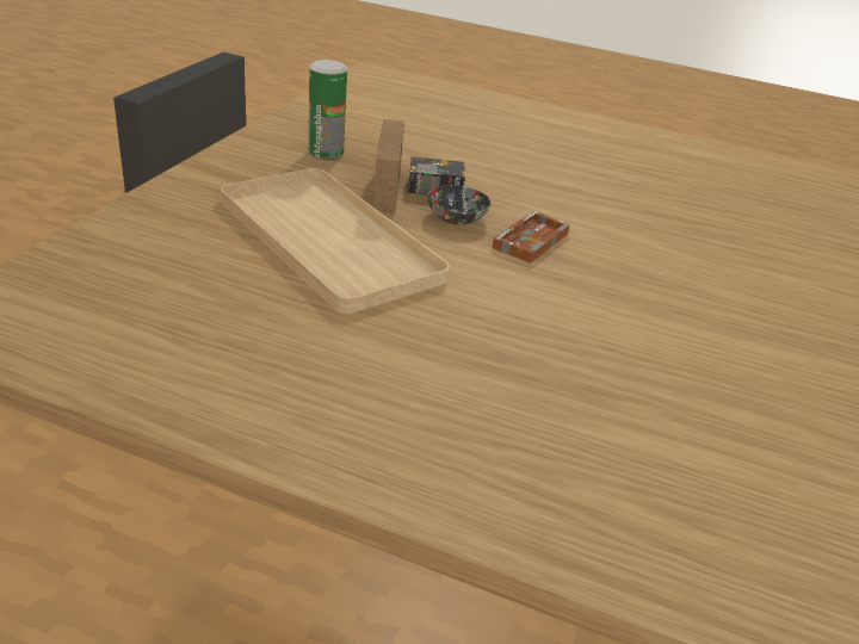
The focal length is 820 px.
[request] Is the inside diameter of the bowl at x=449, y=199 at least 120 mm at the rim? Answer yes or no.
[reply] No
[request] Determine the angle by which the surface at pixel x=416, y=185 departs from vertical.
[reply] 0 deg
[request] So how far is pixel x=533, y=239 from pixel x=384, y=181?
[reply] 207 mm
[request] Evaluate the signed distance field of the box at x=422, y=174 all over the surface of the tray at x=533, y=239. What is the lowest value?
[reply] 104 mm
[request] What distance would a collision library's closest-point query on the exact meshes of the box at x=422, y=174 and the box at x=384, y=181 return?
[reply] 14 mm
